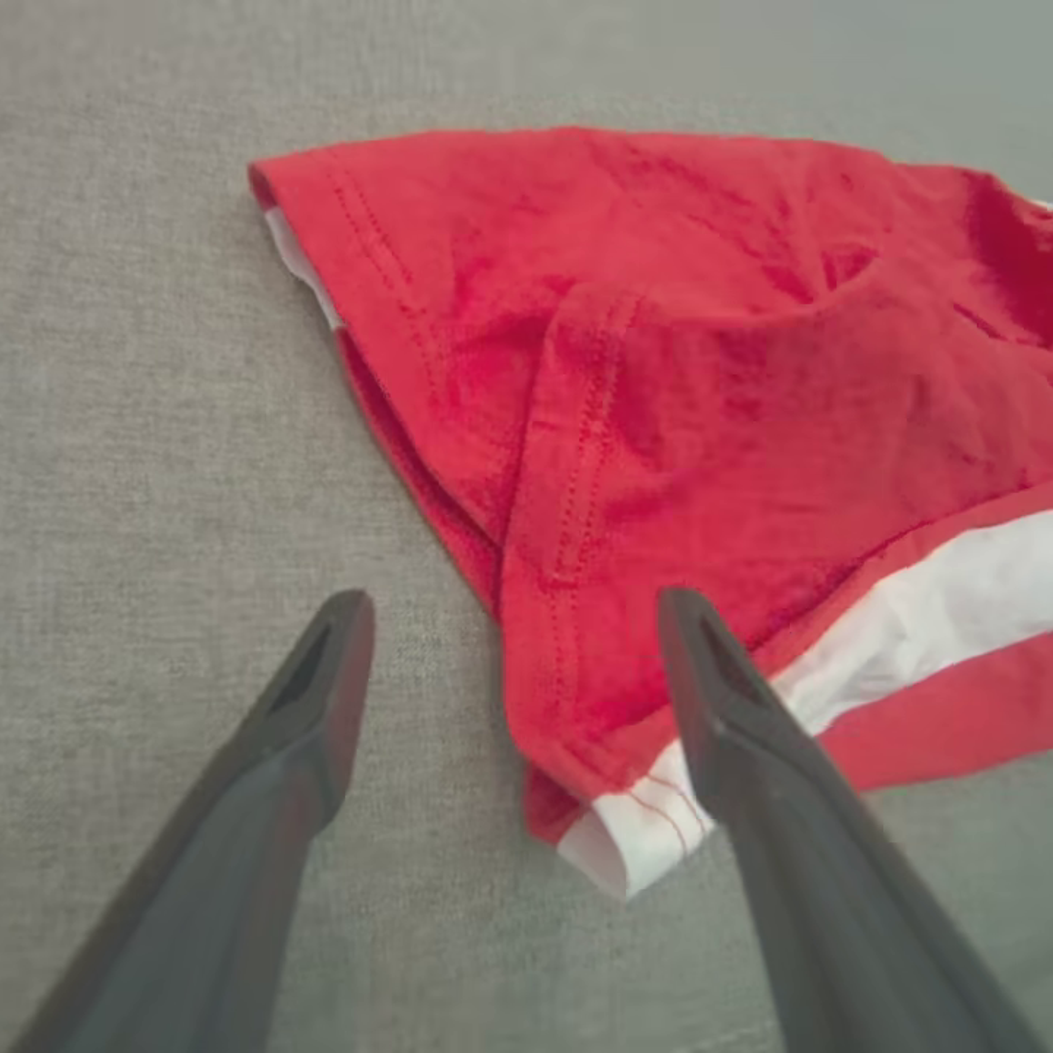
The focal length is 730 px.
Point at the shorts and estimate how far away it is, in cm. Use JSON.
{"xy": [765, 408], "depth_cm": 16.6}
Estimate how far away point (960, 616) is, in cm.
19.6
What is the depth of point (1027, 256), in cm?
25.3
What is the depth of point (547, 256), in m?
0.19
